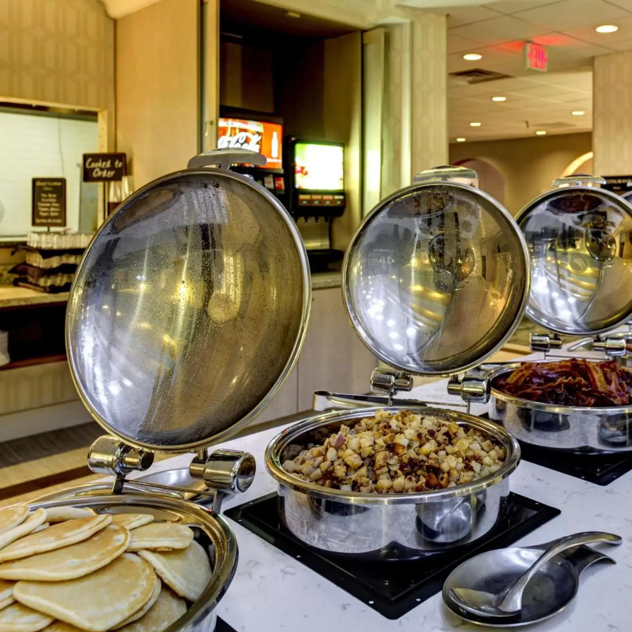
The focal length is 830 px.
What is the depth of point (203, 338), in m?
1.10
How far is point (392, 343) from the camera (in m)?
1.41
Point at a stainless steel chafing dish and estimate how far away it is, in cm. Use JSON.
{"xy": [418, 327], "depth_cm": 142.2}
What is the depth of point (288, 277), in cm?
105.9
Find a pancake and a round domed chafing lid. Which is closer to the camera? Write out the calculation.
Pancake: at (94, 595), depth ~ 76.5 cm
Round domed chafing lid: at (187, 308), depth ~ 110.2 cm
Compare the depths: 76.5 < 110.2
Closer to the camera: pancake
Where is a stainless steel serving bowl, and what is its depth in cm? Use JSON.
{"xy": [394, 510], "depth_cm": 101.9}
